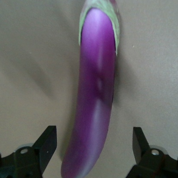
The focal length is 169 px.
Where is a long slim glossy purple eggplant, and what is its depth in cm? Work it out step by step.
Pixel: (96, 94)
Edges: (79, 73), (114, 77)
Size in pixels = √((114 - 79)² + (77 - 73)²) = 35 px
True size ≈ 3.3 cm
Depth = focal length × true size / size in pixels = 169 × 3.3 / 35 = 15.9 cm
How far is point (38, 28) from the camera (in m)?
0.184
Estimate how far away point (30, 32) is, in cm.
18.7
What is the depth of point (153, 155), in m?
0.108
